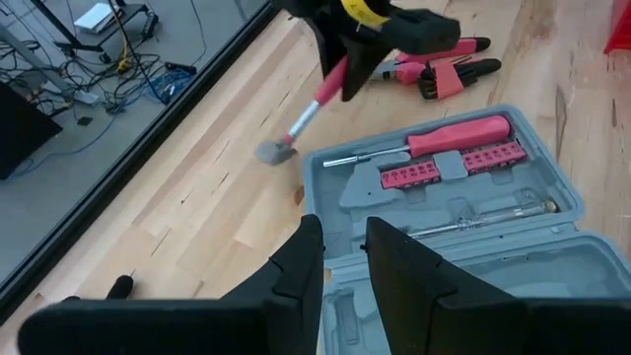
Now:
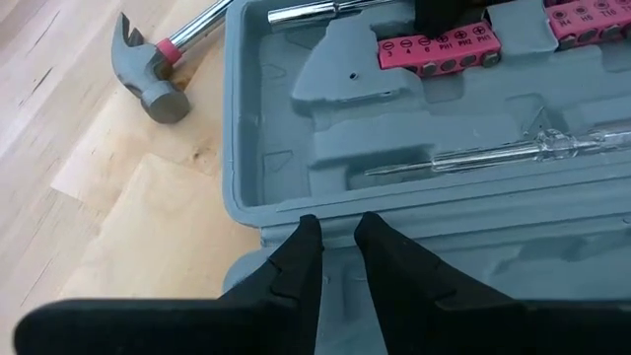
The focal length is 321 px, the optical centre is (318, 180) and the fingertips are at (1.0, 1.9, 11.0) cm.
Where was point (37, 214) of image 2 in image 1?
[228, 253]
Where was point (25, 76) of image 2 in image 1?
[213, 176]
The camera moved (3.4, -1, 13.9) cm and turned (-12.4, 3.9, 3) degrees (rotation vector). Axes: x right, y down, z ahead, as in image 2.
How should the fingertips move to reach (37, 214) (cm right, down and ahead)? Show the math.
In image 1: (228, 253)
Lens distortion: small
Corrected for the turn = (228, 253) rotated by (12.4, -3.9, -3) degrees = (209, 188)
Parallax in x = 209 - 37 = 172 px
Pixels from centre = 209 - 318 = -109 px
Depth = (focal length * move right - pixels from centre * move ahead) / parallax = (321 * 3.4 - (-109) * 13.9) / 172 = (1091.4 - (-1515.1)) / 172 = 2606.5 / 172 = 15.2 cm
Right of the camera ~ -13.5 cm
Down from the camera ~ 1.6 cm
Offset = (right, down, depth) - fingertips = (-13.5, 1.6, 15.2) - (1.0, 1.9, 11.0) = (-14.5, -0.3, 4.2) cm
Would closing now pinch that exact spot? no
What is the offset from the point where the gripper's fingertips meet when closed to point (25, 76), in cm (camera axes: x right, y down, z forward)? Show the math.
In image 1: (213, 176)
Lens distortion: small
Corrected for the turn = (213, 176) rotated by (12.4, -3.9, -3) degrees = (183, 111)
Parallax in x = 183 - 25 = 158 px
Pixels from centre = 183 - 318 = -135 px
Depth = (focal length * move right - pixels from centre * move ahead) / parallax = (321 * 3.4 - (-135) * 13.9) / 158 = (1091.4 - (-1876.5)) / 158 = 2967.9 / 158 = 18.8 cm
Right of the camera ~ -17.4 cm
Down from the camera ~ -6.2 cm
Offset = (right, down, depth) - fingertips = (-17.4, -6.2, 18.8) - (1.0, 1.9, 11.0) = (-18.4, -8.1, 7.8) cm
Would closing now pinch that exact spot? no
